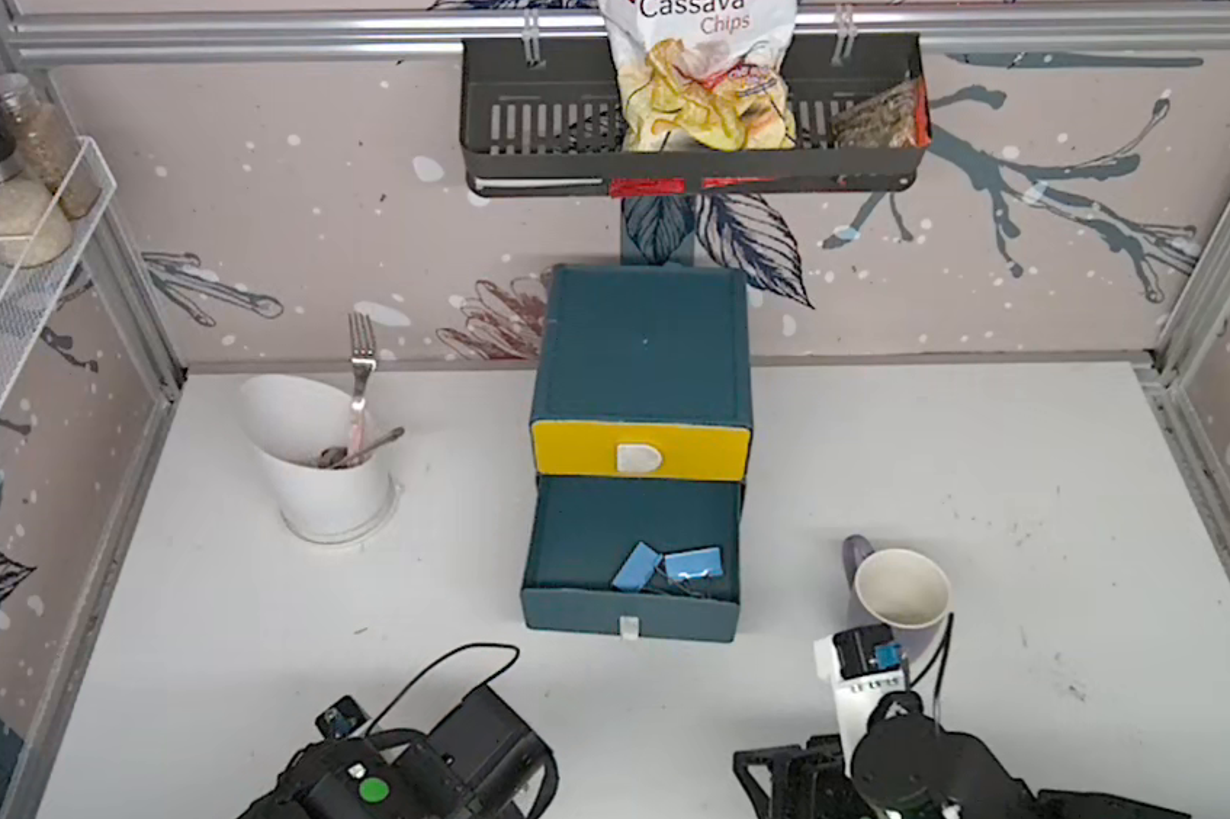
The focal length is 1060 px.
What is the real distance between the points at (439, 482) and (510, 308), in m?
0.236
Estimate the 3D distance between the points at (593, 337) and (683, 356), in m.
0.083
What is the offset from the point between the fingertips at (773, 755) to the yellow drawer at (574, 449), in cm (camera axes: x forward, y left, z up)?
14.2, 14.9, 22.1
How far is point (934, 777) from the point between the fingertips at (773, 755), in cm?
23.1
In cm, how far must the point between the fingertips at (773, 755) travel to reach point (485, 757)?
23.9
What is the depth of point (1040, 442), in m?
1.166
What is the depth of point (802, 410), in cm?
119.6
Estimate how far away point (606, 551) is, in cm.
95.0
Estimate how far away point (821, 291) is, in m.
1.224
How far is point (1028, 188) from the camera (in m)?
1.133
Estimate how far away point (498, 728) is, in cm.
63.2
